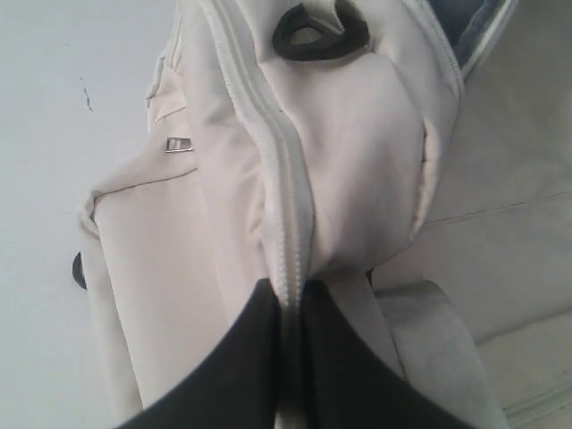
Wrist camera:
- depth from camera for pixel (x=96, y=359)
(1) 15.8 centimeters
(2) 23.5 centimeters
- 2
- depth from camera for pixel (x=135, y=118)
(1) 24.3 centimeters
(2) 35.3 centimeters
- 2
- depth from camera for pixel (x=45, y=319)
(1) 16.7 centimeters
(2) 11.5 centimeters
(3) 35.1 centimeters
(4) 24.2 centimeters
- 4
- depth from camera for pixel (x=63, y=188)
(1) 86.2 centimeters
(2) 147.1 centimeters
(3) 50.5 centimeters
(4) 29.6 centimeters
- 4
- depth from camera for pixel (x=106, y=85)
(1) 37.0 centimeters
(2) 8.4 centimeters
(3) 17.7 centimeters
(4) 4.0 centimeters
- 1
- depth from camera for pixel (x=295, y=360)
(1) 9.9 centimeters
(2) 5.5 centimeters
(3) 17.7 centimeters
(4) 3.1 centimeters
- 1
